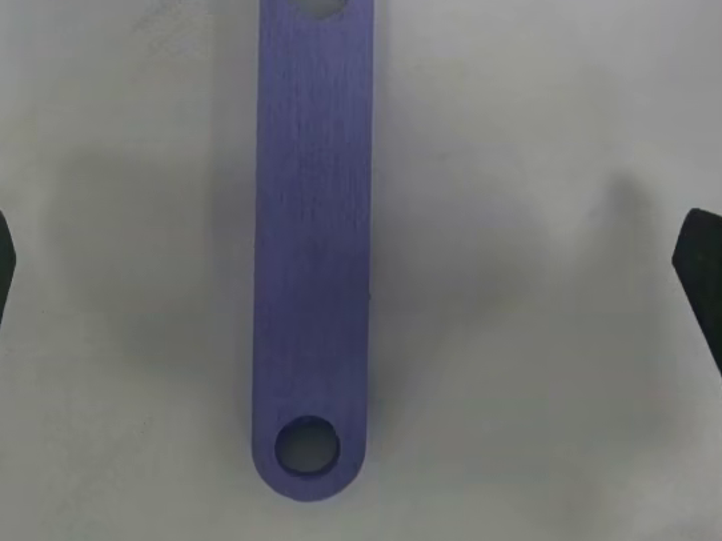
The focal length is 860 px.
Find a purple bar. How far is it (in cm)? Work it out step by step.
Position in the image: (313, 215)
Opposite edges: (257, 217), (371, 219)
Span in the image = √((371 - 257)² + (219 - 217)²) = 114 px
Physical span ≈ 1.8 cm
Distance = focal length × physical span / span in the image = 860 × 1.8 / 114 = 13.6 cm
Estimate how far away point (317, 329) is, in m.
0.13
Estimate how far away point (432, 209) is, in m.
0.14
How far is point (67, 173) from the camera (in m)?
0.14
